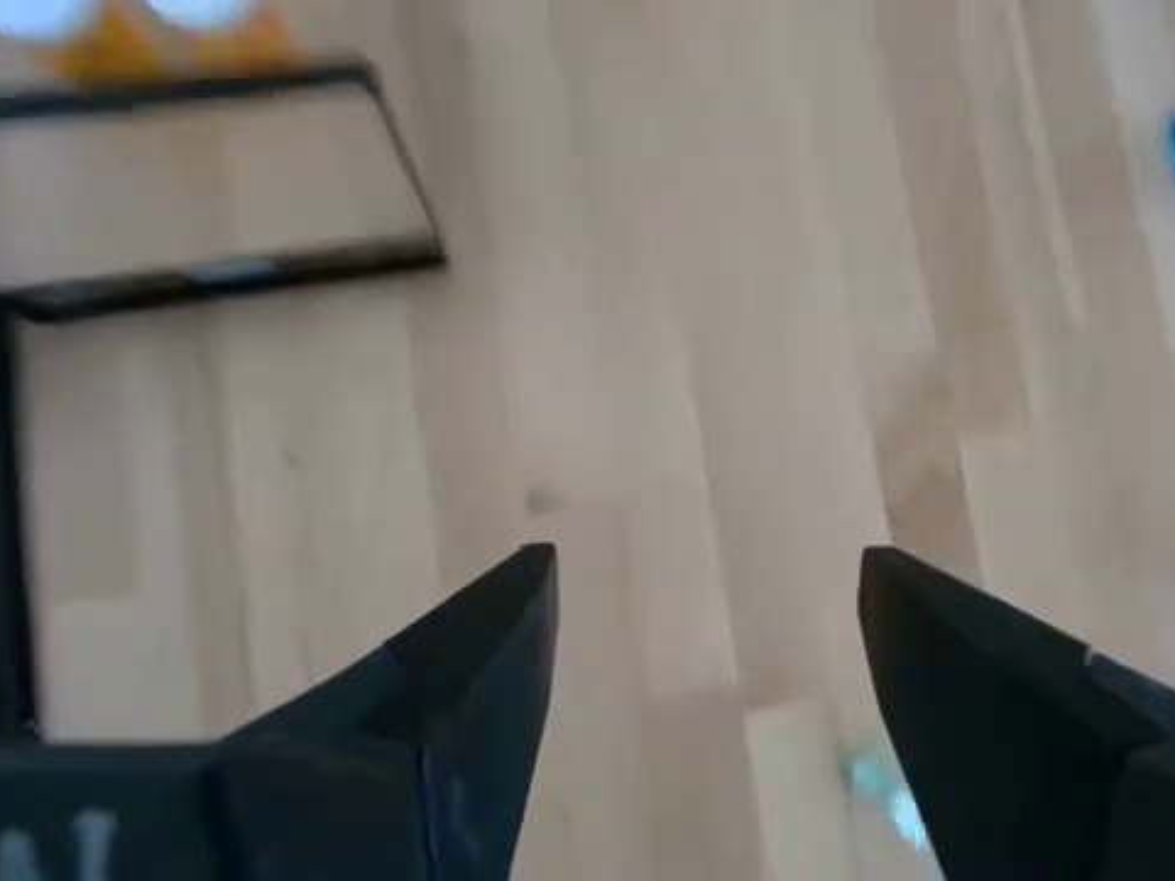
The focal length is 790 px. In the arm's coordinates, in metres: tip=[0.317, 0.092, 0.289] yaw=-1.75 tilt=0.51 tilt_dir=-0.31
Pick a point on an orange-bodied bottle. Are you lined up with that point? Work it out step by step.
Orange-bodied bottle: pixel (253, 50)
Spot straight below the gripper: (622, 551)
Gap right in the picture ≈ -0.161 m
Gap up in the picture ≈ 0.206 m
Picture right, in the arm's axes = (cos(yaw), sin(yaw)) = (cos(-1.75), sin(-1.75)) = (-0.178, -0.984)
Picture up, in the arm's axes = (-sin(yaw), cos(yaw)) = (0.984, -0.178)
Move = gap right × picture right + gap up × picture up = -0.161 × (-0.178, -0.984) + 0.206 × (0.984, -0.178) = (0.231, 0.122) m
New position = tip + move = (0.317, 0.092) + (0.231, 0.122) = (0.548, 0.214) m
Length of the move = √(0.231² + 0.122²) = 0.261 m
Lined up (within 0.02 m)? 0.261 ≥ 0.02, so no
